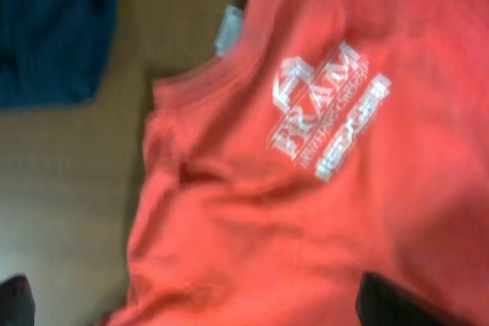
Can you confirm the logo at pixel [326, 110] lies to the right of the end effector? Yep.
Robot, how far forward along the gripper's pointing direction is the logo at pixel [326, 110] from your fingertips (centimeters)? Around 21.2 cm.
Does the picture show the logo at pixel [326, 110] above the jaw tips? Yep.
